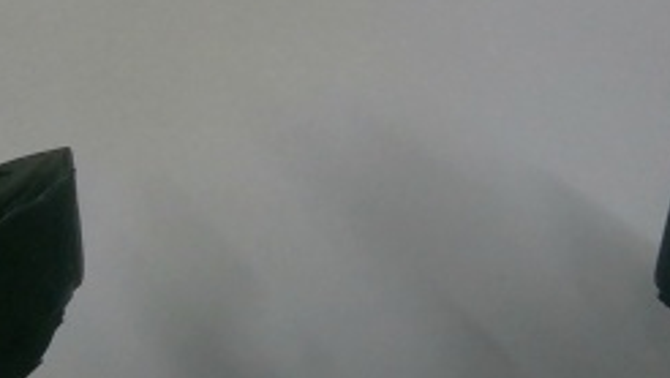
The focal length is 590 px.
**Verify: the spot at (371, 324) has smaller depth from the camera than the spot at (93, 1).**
Yes

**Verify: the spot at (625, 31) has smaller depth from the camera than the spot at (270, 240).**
No

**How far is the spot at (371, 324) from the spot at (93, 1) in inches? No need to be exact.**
It's about 6 inches.

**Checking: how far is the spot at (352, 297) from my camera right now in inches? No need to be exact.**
Somewhere near 5 inches.

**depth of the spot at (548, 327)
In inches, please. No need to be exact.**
About 5 inches from the camera.

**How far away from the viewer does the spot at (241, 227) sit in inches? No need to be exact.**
6 inches or so.

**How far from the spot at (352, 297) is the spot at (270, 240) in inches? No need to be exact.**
Roughly 1 inch.

